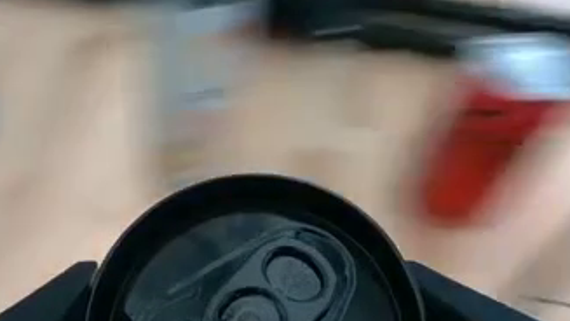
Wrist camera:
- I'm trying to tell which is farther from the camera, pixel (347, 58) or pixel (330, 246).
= pixel (347, 58)
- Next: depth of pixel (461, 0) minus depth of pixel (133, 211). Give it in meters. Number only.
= 0.203
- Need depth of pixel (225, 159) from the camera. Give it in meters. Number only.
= 0.415
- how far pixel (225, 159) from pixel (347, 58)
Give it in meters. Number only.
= 0.163
